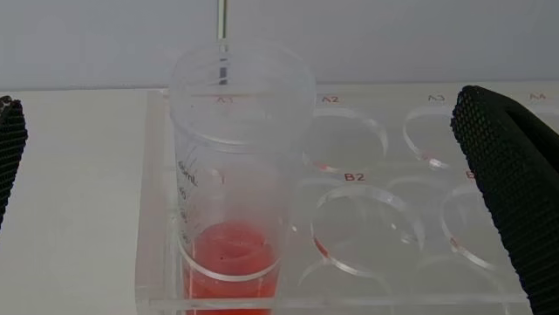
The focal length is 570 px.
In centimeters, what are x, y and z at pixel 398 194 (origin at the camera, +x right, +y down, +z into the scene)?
(4.7, 1.5, 24.2)

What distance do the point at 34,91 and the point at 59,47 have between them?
33mm

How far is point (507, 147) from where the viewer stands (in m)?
0.110

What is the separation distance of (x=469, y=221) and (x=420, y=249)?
0.028m

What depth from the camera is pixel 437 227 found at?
0.769 ft

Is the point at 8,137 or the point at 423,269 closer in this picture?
the point at 8,137

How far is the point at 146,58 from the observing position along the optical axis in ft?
0.969

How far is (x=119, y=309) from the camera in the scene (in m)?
0.211

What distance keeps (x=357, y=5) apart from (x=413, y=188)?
10.2 centimetres

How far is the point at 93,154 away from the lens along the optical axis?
26.8 centimetres

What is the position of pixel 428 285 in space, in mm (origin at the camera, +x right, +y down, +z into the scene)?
(53, 46, 218)

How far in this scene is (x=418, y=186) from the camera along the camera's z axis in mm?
246

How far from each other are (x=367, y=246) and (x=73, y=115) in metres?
0.163

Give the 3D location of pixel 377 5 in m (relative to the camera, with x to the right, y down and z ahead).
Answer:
(0.048, -0.077, 0.294)

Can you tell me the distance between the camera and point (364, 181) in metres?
0.249

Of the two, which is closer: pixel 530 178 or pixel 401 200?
pixel 530 178

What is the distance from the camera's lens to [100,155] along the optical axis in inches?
10.52

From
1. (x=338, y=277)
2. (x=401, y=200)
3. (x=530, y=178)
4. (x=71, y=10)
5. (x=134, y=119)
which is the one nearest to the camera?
(x=530, y=178)

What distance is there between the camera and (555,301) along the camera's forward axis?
9.7cm

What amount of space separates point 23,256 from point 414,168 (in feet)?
0.556

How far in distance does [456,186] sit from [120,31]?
0.572 ft

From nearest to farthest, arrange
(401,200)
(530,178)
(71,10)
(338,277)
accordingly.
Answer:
(530,178) → (338,277) → (401,200) → (71,10)

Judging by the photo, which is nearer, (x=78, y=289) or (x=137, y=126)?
(x=78, y=289)
